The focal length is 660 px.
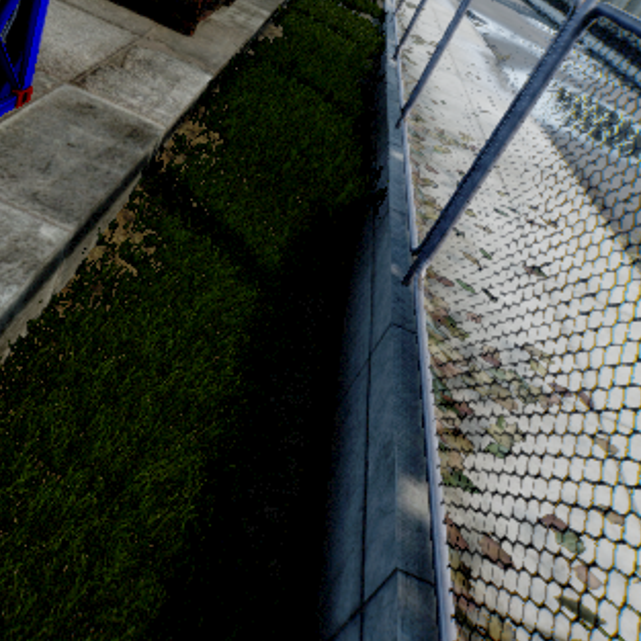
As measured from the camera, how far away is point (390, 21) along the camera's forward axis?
14290 mm

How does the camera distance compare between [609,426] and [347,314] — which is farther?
[347,314]

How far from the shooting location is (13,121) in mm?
4301

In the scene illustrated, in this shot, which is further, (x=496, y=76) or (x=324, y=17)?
(x=496, y=76)

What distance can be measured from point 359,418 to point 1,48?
3316 millimetres

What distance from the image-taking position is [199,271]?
16.5ft

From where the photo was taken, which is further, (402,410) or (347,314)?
(347,314)

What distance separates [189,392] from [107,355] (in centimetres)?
57

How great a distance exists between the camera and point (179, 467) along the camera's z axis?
3.68 meters

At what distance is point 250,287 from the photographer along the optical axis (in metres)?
5.31

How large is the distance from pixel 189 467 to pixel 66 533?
2.52 feet

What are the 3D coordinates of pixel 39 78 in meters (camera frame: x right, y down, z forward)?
(-2.31, -1.98, 4.98)

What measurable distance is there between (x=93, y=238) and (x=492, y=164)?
2718 mm

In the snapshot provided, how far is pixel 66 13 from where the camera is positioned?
638cm

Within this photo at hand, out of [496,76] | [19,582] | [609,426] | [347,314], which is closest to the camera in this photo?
[19,582]

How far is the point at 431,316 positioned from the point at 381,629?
2242 millimetres

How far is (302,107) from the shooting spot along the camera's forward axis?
7443 mm

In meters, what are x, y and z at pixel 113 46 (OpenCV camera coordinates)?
(-2.11, -2.79, 6.23)

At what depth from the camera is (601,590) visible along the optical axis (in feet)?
11.4

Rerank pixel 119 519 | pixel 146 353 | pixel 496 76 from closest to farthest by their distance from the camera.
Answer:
pixel 119 519
pixel 146 353
pixel 496 76

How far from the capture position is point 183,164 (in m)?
5.48

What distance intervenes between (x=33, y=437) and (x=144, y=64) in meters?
4.33

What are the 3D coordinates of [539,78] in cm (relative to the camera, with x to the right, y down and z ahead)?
(129, -146, 403)
